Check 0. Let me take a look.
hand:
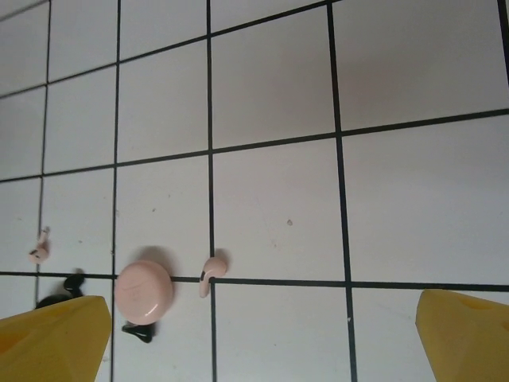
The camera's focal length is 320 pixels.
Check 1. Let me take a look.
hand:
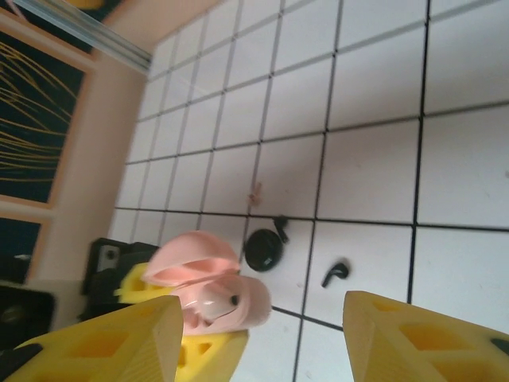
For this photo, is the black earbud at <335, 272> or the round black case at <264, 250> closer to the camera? Looks like the black earbud.
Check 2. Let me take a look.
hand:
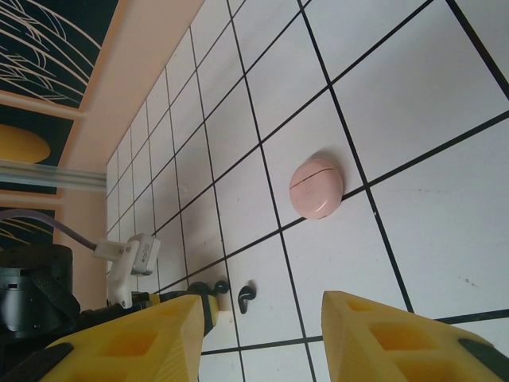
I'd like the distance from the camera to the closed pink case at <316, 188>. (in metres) The depth is 0.25 m.
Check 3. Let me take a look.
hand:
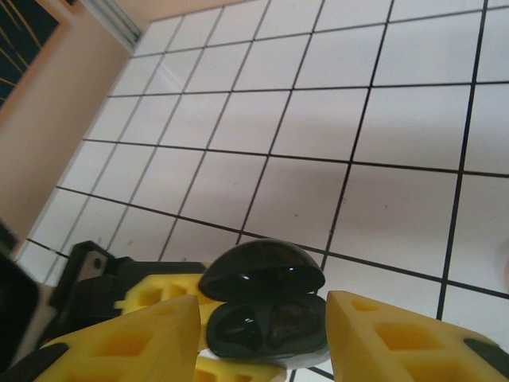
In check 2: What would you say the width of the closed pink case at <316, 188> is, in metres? Approximately 0.05 m.
